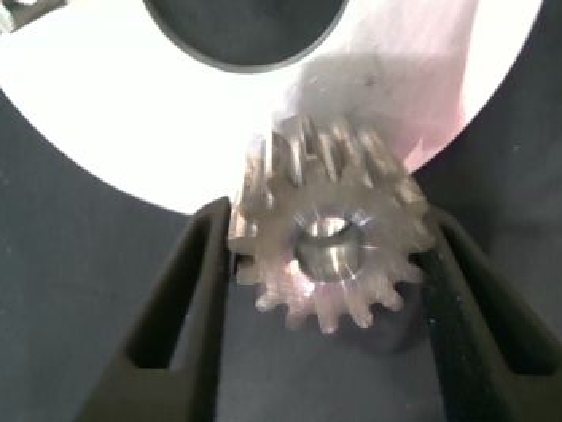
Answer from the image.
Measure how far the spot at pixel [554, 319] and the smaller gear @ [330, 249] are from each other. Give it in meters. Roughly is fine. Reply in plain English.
From the spot at pixel [554, 319] to the smaller gear @ [330, 249] it is 0.12 meters.
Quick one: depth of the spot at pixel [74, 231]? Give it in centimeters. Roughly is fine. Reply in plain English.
The distance between the lens and the spot at pixel [74, 231] is 17 centimeters.
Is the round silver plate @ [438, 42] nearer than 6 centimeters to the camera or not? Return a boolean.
False
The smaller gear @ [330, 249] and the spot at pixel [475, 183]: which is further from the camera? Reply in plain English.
Seen from the camera, of the smaller gear @ [330, 249] and the spot at pixel [475, 183] the further one is the spot at pixel [475, 183].
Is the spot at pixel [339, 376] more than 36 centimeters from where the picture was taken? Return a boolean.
False
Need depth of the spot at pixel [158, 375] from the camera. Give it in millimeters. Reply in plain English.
The spot at pixel [158, 375] sits 74 millimeters from the camera.
